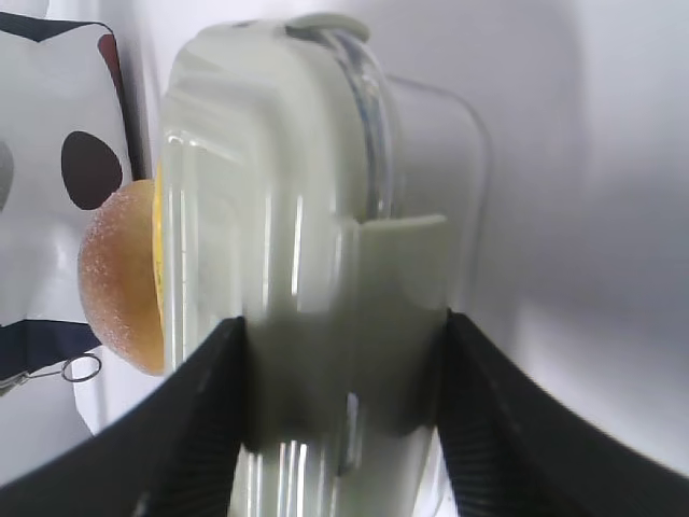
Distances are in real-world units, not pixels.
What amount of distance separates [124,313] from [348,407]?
228 mm

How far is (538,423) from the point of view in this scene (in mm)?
76

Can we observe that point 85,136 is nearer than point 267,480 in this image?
No

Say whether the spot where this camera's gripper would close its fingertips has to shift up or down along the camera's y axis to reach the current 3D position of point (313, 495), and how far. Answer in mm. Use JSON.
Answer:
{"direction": "down", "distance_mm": 25}

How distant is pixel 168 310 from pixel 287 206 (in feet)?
0.272

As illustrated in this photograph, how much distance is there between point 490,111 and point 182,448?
102 mm

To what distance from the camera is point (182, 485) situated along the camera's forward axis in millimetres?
68

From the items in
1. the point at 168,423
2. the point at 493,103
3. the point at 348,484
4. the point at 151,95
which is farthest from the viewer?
the point at 151,95

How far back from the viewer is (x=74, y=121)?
0.364 m

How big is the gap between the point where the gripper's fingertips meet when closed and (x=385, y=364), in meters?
0.025

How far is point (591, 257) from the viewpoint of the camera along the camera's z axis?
4.46 inches

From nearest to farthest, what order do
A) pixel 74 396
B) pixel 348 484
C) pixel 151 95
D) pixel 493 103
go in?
pixel 348 484 → pixel 493 103 → pixel 151 95 → pixel 74 396

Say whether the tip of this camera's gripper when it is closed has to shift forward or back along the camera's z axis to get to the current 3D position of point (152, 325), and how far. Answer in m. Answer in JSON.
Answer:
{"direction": "forward", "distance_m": 0.172}

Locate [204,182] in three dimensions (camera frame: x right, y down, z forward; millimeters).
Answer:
(-35, -14, 129)

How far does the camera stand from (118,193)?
1.029 feet

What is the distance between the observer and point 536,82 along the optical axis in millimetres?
120

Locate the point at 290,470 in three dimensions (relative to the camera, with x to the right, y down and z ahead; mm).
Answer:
(-12, 47, 108)

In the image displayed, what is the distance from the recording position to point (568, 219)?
117 millimetres

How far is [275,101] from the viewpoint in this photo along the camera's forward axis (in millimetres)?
100

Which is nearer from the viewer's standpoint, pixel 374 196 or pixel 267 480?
pixel 374 196

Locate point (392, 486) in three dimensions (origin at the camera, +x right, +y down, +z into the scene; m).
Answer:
(0.009, 0.049, 0.106)

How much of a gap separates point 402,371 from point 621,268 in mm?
50

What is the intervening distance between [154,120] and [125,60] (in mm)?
81

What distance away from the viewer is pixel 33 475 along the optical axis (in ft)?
0.212

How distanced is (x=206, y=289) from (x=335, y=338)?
0.055 m

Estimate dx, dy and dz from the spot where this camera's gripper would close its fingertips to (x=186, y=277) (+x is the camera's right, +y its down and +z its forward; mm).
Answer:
(-43, -15, 25)

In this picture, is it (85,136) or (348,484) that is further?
(85,136)
